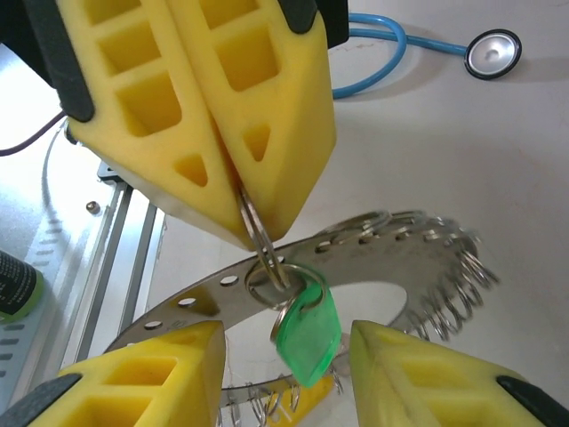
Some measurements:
Does reaching the yellow-headed key near (307, 406) mean moving the hand left or right?
right
If we only count the gripper's forward direction, how far is the yellow-headed key near (307, 406) from the fingertips in centimeters? A rough figure will do. Leave out the unit.
6
